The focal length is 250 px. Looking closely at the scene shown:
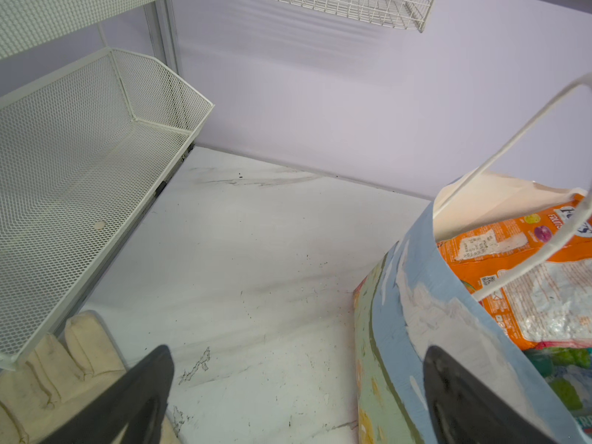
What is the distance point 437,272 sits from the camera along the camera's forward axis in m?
0.145

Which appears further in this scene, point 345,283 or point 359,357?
point 345,283

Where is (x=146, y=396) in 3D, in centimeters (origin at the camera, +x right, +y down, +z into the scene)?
(-4.8, 5.2, 8.1)

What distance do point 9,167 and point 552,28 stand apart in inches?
28.50

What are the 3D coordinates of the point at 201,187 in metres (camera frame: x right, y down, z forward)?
(-0.193, -0.066, 0.517)

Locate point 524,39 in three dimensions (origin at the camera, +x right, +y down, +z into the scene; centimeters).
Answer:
(36.7, -27.3, 38.4)

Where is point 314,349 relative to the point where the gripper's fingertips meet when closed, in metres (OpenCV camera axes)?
(0.024, 0.121, 0.262)

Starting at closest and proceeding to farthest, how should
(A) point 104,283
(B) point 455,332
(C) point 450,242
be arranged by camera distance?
1. (B) point 455,332
2. (C) point 450,242
3. (A) point 104,283

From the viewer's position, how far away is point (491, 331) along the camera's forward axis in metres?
0.122

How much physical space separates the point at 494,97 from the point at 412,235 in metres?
0.447

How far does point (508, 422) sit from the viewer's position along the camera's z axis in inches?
2.39

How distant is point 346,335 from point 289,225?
0.211 meters

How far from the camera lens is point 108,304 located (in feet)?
1.177

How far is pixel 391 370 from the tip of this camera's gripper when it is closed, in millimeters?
154

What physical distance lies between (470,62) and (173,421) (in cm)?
65.9

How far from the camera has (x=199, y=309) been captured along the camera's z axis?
1.217 feet

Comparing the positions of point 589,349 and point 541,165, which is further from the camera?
point 541,165

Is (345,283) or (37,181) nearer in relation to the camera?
(37,181)

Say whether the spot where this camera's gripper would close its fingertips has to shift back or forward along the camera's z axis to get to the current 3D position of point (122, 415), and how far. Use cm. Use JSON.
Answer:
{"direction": "back", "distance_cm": 2.5}

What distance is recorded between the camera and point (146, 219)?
1.484 feet

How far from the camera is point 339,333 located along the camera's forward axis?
376 millimetres

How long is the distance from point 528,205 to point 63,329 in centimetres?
55.5

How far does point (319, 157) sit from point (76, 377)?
1.763 feet

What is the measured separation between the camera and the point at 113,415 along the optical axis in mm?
68

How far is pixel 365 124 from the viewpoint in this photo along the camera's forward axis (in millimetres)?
526

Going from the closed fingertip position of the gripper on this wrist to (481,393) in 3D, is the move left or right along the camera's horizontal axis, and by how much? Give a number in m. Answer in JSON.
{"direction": "right", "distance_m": 0.050}

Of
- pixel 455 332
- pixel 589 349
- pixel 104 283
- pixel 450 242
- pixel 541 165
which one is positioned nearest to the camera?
pixel 455 332
